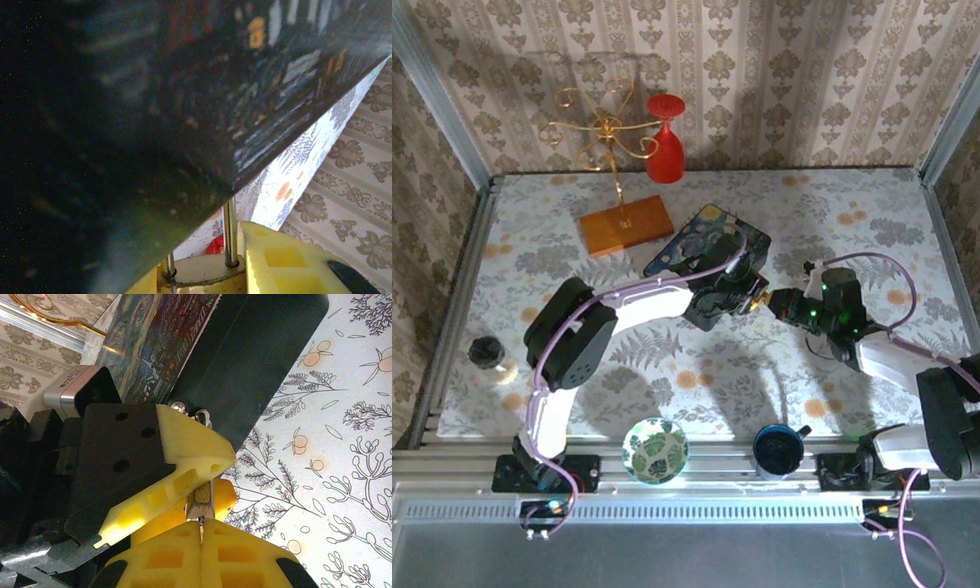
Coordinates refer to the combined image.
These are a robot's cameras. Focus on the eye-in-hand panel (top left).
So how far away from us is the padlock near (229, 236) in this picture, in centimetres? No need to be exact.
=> 8 centimetres
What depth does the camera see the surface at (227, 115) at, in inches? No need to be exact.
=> 2 inches
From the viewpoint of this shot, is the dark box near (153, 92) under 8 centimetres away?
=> yep
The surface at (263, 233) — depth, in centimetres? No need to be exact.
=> 8 centimetres
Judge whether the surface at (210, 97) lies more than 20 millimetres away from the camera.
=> yep
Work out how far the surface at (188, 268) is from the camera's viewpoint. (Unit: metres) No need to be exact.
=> 0.08 metres
